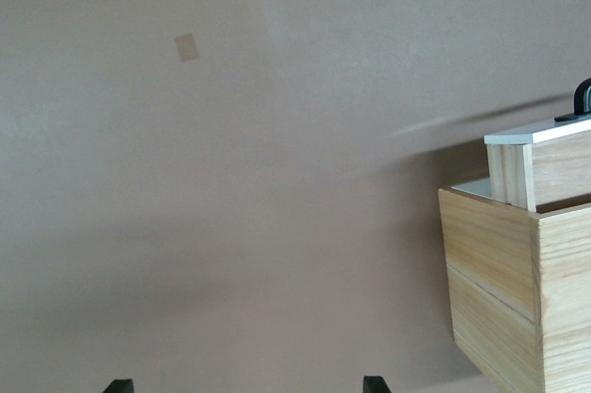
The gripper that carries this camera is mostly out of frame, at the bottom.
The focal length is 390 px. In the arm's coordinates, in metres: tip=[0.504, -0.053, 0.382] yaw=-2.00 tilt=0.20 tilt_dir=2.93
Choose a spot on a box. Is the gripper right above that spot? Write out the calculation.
Box: at (518, 264)
Where the gripper would land: (254, 205)
Gap right in the picture ~ 0.268 m
Gap up in the picture ~ -0.033 m
Picture right, in the arm's axes = (cos(yaw), sin(yaw)) = (cos(-2.00), sin(-2.00)) = (-0.416, -0.909)
Picture up, in the arm's axes = (-sin(yaw), cos(yaw)) = (0.909, -0.416)
Move = gap right * picture right + gap up * picture up = 0.268 * (-0.416, -0.909) + (-0.033) * (0.909, -0.416) = (-0.141, -0.230) m
New position = tip + move = (0.504, -0.053) + (-0.141, -0.230) = (0.363, -0.283) m
Distance to move = sqrt((-0.141)**2 + (-0.230)**2) = 0.270 m
Lined up (within 0.02 m)? 0.270 >= 0.02, so no
